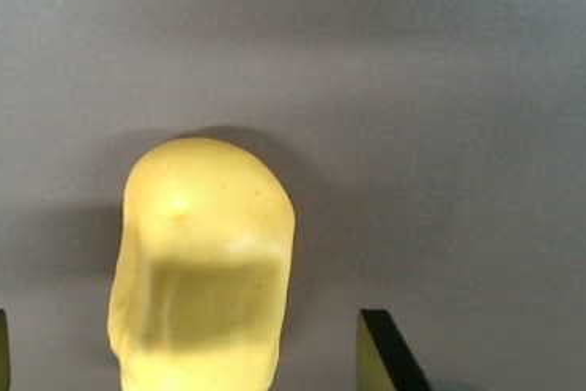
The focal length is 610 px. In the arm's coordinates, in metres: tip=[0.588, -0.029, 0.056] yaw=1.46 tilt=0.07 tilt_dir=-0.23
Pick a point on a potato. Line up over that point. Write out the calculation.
Potato: at (202, 287)
Where the gripper would land: (185, 343)
Error right in the image ≈ 0.005 m
Error up in the image ≈ 0.016 m
Image right, in the arm's axes = (cos(yaw), sin(yaw)) = (cos(1.46), sin(1.46)) = (0.111, 0.994)
Image up, in the arm's axes = (-sin(yaw), cos(yaw)) = (-0.994, 0.111)
Move = error right × image right + error up × image up = 0.005 × (0.111, 0.994) + 0.016 × (-0.994, 0.111) = (-0.015, 0.007) m
Goal = tip + move = (0.588, -0.029) + (-0.015, 0.007) = (0.573, -0.022) m
Distance to move = √((-0.015)² + 0.007²) = 0.017 m
Lined up before moving (within 0.02 m)? 0.017 < 0.02, so yes
